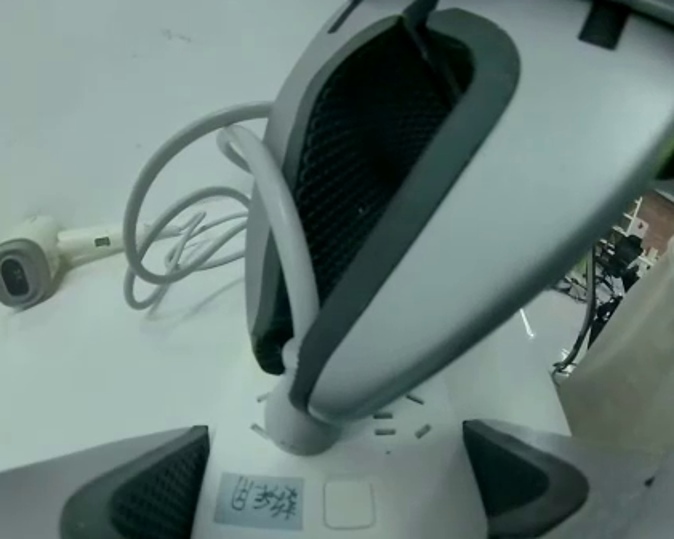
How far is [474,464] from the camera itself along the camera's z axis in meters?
0.05

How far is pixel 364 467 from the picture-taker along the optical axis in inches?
2.15

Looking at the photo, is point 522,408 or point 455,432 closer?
point 455,432

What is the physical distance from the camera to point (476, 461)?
53mm

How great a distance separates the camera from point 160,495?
1.30 inches

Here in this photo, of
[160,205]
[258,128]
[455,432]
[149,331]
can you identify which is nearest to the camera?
[455,432]

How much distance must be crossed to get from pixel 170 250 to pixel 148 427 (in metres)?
0.21

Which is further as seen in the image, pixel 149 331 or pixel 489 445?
pixel 149 331

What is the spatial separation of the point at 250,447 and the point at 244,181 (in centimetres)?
57.7

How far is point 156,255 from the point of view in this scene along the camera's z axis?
0.25m

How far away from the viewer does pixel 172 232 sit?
0.954 ft

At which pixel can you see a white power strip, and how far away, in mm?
(346,530), 39 mm

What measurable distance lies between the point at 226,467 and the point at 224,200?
0.48 metres

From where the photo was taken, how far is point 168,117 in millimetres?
346

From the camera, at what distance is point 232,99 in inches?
17.85

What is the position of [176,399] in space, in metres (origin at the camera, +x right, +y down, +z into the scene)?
(-0.085, 0.065, 0.102)

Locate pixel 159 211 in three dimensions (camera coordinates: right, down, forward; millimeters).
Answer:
(-309, -111, 376)

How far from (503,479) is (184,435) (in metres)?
0.09
